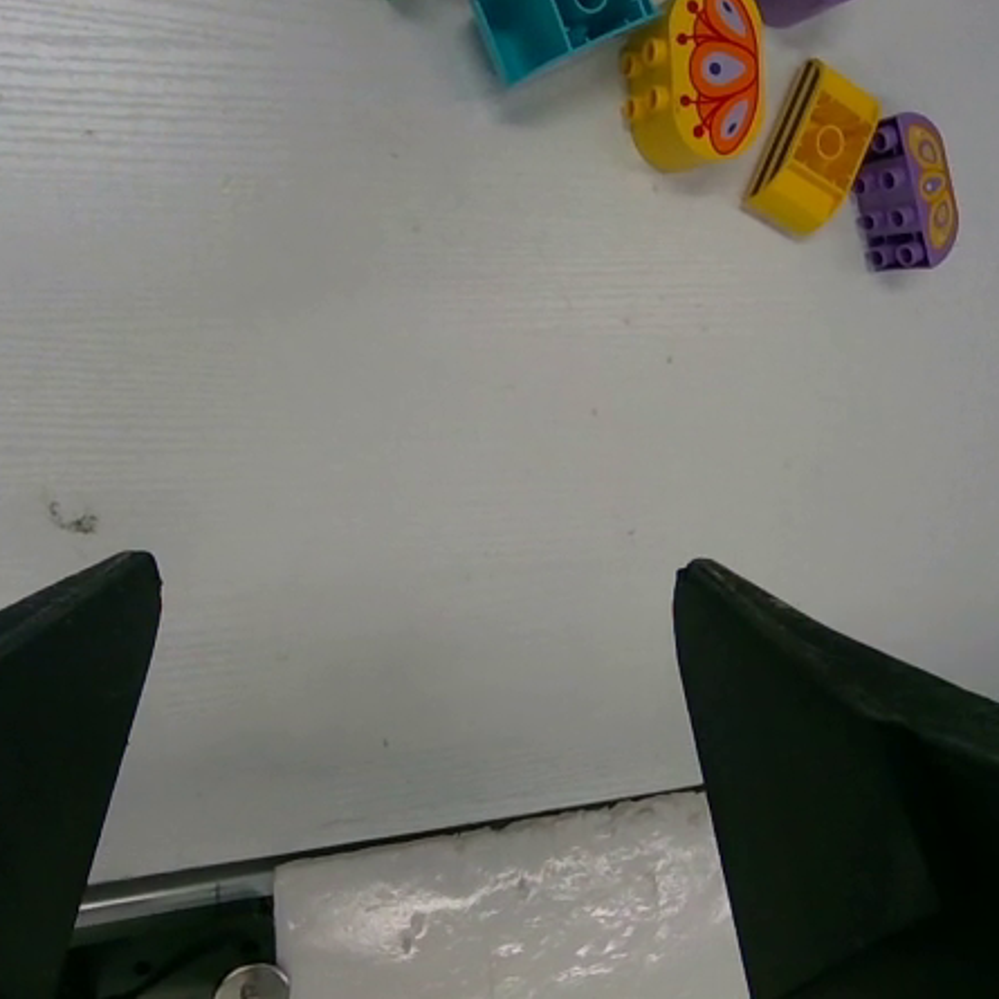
> If I flick the yellow oval brick @ (699, 75) sideways toward whichever left-or-right border of the image is farthest, does it go right or left?
a. left
b. right
a
> Assuming grippers parked at each side edge of the image and the closer one picks things up, will the left gripper pick up the purple brick @ (905, 191)?
a. yes
b. no
b
> Is pulling the yellow oval brick @ (699, 75) to the right in the photo a way to move it away from the purple brick @ (905, 191)?
a. yes
b. no
b
